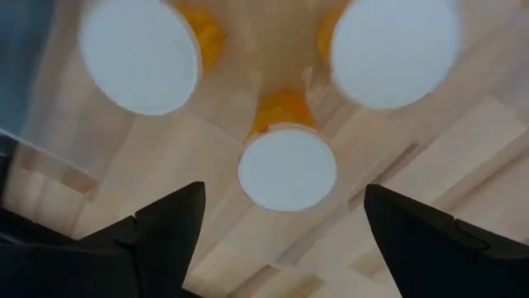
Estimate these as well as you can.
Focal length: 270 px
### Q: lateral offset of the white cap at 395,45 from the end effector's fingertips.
Right 2.6 cm.

